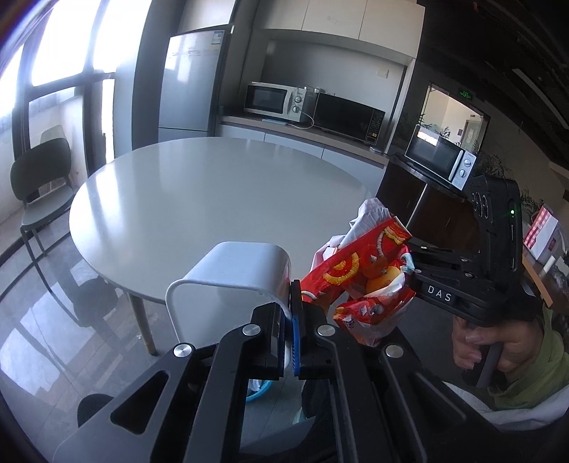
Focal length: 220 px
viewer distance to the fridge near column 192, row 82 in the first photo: 1.097 m.
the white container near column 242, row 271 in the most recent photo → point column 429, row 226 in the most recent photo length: 2.048 m.
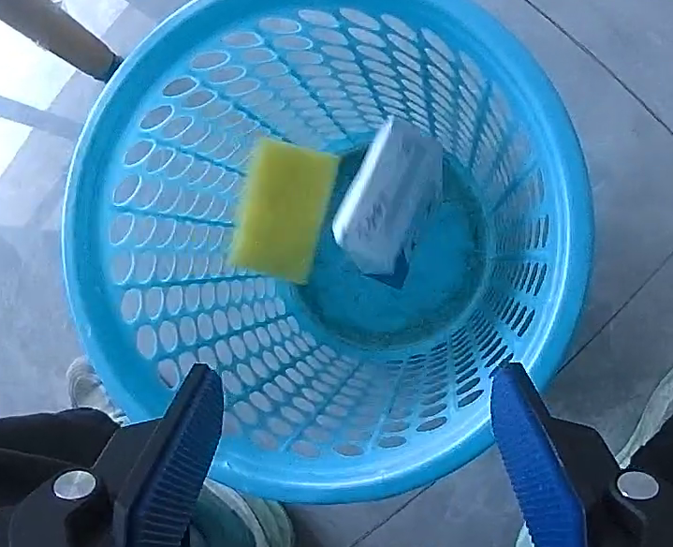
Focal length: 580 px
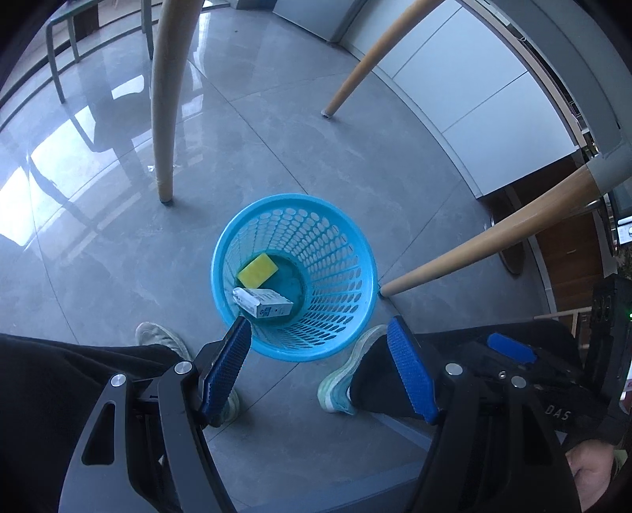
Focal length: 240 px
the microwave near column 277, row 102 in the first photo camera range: 1.260 m.
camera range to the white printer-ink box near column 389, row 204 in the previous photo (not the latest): 0.351 m.
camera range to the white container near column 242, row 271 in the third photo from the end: 0.105 m.
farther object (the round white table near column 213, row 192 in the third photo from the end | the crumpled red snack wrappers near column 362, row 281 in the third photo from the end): The round white table.
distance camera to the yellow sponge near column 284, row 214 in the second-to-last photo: 0.384 m.
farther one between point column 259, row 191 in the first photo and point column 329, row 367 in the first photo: Point column 259, row 191 in the first photo.
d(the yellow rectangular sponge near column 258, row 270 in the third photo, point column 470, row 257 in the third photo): 0.452 m.
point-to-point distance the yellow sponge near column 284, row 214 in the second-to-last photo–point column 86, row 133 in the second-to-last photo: 0.144 m.
